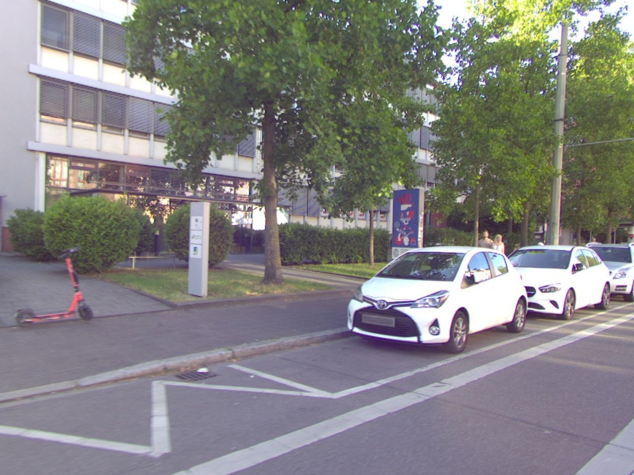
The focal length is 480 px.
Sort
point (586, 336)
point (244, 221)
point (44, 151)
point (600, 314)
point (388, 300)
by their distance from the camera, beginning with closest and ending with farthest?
point (388, 300) → point (586, 336) → point (600, 314) → point (44, 151) → point (244, 221)

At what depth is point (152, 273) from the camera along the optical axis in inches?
550

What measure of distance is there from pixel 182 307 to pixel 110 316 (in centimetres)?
138

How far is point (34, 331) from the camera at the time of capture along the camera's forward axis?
6890 millimetres

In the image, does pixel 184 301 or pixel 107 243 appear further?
pixel 107 243

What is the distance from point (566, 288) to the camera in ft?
35.2

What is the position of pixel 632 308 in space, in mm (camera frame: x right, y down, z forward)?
(7664, 1686, 12904)

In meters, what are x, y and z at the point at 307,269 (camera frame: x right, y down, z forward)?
(-0.40, 1.17, 18.43)

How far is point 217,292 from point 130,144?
15.9 meters

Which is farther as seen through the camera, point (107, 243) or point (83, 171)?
point (83, 171)

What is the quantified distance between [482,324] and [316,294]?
188 inches

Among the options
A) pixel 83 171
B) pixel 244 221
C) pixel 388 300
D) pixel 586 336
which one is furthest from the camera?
pixel 244 221

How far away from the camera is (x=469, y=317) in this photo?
733cm

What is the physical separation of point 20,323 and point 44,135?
16907 millimetres

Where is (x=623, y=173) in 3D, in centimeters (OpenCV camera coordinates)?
(1647, -332, 2859)

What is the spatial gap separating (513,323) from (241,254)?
17.7m

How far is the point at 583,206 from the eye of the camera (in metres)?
31.1

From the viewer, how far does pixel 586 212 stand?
3100 centimetres

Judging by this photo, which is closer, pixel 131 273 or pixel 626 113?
pixel 131 273

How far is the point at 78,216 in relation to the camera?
1206 centimetres

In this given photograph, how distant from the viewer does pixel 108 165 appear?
2305 cm

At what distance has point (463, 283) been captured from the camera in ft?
24.3

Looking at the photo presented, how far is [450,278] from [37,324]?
251 inches
